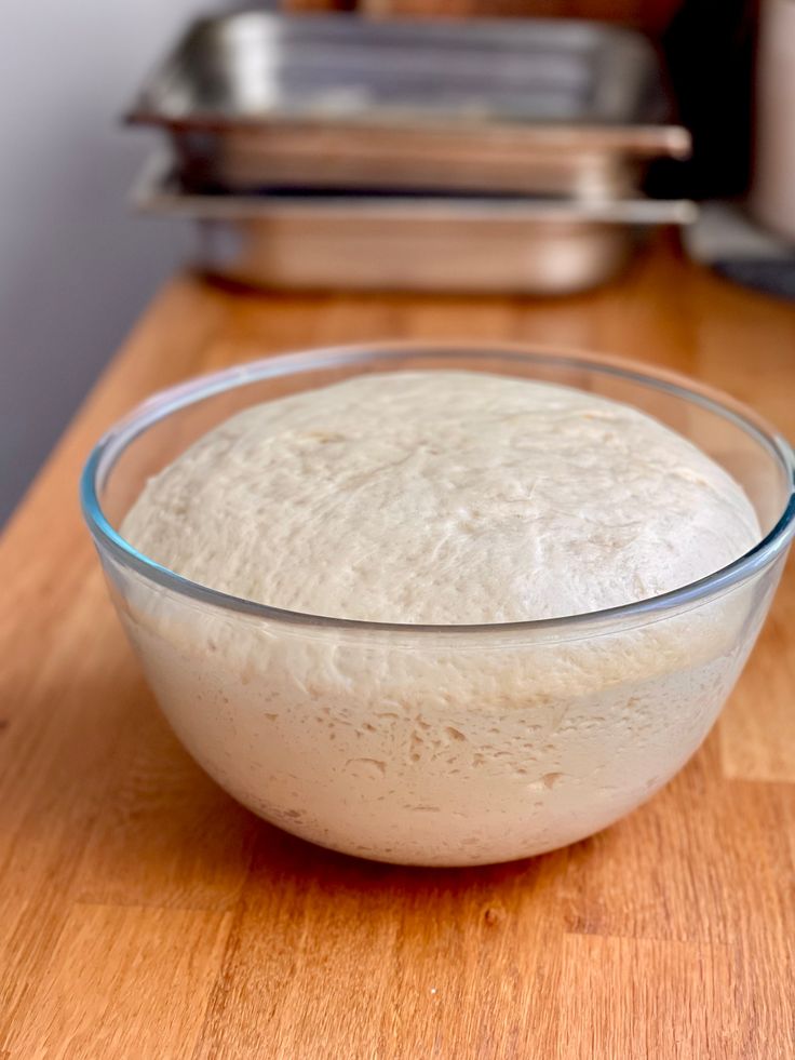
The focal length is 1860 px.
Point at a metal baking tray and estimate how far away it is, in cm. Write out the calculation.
Position in the image: (408, 237)
Endpoints: (136, 202), (689, 219)
Size in pixels = √((689 - 136)² + (219 - 202)²) = 553 px
Real size ≈ 32.5 cm
Depth = focal length × real size / size in pixels = 1860 × 32.5 / 553 = 109.3 cm
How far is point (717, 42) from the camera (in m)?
1.226
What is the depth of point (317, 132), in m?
1.054
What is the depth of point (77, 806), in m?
0.705
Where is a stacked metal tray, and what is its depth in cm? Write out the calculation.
Position in the image: (409, 150)
Endpoints: (129, 116), (682, 155)
Size in pixels = √((682 - 129)² + (155 - 116)²) = 554 px
Real size ≈ 32.7 cm
Depth = focal length × real size / size in pixels = 1860 × 32.7 / 554 = 109.8 cm
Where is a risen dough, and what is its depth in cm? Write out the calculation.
Position in the image: (439, 555)
Endpoints: (125, 609), (763, 609)
Size in pixels = 763 - 125 = 638 px
Real size ≈ 21.7 cm
Depth = focal length × real size / size in pixels = 1860 × 21.7 / 638 = 63.3 cm
